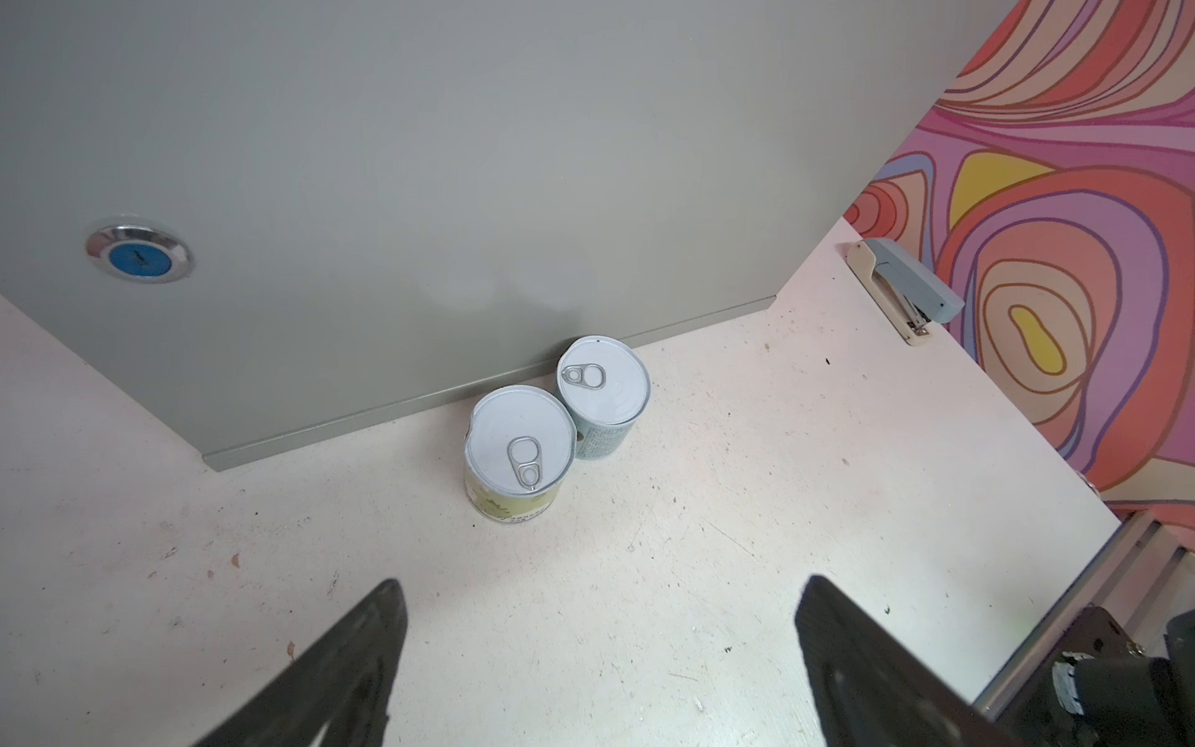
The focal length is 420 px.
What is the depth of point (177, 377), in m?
0.21
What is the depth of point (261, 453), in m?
0.28
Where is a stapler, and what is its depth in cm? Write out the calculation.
Position in the image: (915, 299)
Edges: (869, 239), (934, 320)
Apparent span = sqrt((934 - 869)^2 + (320 - 239)^2) = 104 px
Actual span: about 13.1 cm
Distance from the camera = focal length * actual span / apparent span = 420 * 13.1 / 104 = 52.9 cm
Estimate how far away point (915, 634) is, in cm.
34.6
